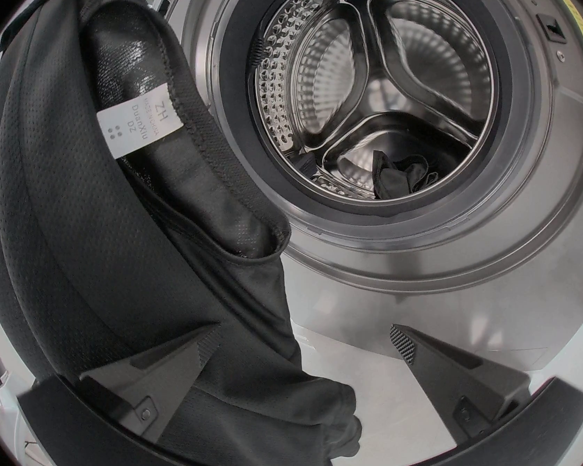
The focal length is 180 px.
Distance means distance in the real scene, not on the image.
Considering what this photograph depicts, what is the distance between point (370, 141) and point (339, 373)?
52.7 cm

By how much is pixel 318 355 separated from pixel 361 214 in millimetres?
344

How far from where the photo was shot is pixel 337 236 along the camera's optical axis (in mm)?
210

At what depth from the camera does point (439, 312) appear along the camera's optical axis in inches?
7.01

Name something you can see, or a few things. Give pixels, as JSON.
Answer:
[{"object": "cloth", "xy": [105, 247]}]

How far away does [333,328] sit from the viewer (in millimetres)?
363

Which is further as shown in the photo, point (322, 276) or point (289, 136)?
point (289, 136)

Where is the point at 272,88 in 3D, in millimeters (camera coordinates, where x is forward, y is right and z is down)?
(362, -49, -345)

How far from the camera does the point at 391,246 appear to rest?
6.78 inches

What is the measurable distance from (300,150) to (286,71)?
0.22 metres

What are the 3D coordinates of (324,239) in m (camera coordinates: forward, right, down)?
(0.232, 0.043, 0.009)

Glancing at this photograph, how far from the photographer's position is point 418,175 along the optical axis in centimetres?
22.8

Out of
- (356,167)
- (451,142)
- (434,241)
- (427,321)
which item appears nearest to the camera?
(434,241)

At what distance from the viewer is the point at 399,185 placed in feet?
0.82

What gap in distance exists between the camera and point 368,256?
212 millimetres

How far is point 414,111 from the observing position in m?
0.27

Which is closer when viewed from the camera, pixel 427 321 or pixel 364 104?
pixel 427 321

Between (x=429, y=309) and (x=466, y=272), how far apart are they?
0.253 ft
